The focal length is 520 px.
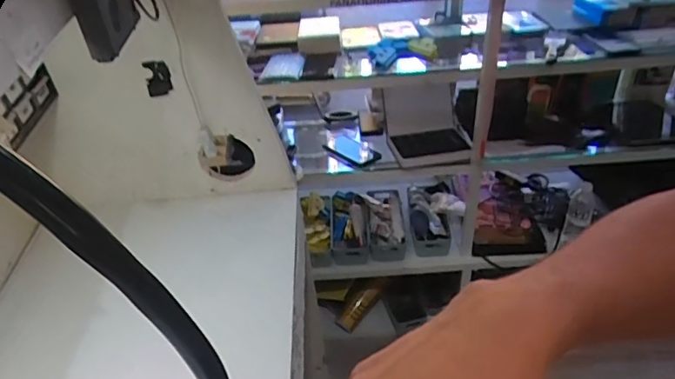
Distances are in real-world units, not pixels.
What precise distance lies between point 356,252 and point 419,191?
259 millimetres

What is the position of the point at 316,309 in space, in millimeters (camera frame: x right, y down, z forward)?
(-61, 341, 1487)

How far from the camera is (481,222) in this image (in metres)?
1.438

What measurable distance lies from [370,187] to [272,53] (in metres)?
0.565

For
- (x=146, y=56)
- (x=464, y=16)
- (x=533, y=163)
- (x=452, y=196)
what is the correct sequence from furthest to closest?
(x=452, y=196), (x=533, y=163), (x=464, y=16), (x=146, y=56)

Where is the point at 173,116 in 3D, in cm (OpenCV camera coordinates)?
(-26.3, -11.7, 83.7)

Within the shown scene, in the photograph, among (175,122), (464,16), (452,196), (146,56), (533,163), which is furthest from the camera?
(452,196)

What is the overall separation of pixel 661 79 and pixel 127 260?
1351mm

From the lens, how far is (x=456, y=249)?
1412mm

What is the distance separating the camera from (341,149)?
1.326 m

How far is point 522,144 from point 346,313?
70.8 cm

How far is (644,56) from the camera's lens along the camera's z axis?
3.100 feet

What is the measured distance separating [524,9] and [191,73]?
2.259ft

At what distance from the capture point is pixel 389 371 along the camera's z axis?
0.264m

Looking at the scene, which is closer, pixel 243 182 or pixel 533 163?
pixel 243 182

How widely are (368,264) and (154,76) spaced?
79.4 centimetres

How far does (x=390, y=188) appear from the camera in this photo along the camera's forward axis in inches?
59.50

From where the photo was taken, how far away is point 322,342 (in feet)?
4.924

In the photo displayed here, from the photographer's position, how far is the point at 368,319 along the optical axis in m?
1.553

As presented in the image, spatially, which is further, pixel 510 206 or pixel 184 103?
pixel 510 206

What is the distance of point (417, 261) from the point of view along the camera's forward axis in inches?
55.30

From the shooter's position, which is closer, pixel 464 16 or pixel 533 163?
pixel 464 16

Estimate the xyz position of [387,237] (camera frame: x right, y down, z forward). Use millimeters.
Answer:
(133, 128, 1384)
